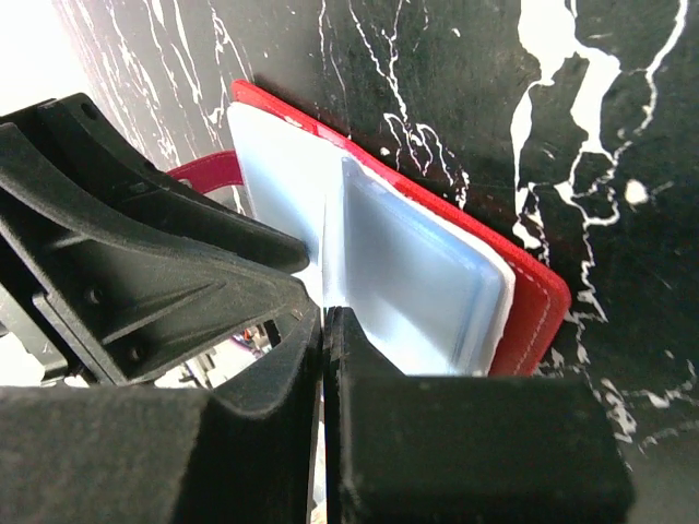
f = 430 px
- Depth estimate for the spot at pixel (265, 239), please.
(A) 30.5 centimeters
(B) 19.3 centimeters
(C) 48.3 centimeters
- B
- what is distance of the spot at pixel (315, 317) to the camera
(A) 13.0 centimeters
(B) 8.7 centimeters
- A
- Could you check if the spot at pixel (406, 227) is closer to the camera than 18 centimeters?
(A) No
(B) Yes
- B
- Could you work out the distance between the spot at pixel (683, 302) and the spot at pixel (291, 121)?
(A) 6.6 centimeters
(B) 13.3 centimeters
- B
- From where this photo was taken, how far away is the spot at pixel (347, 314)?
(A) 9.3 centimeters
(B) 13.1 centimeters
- B
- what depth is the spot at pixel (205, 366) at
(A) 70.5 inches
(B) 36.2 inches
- B
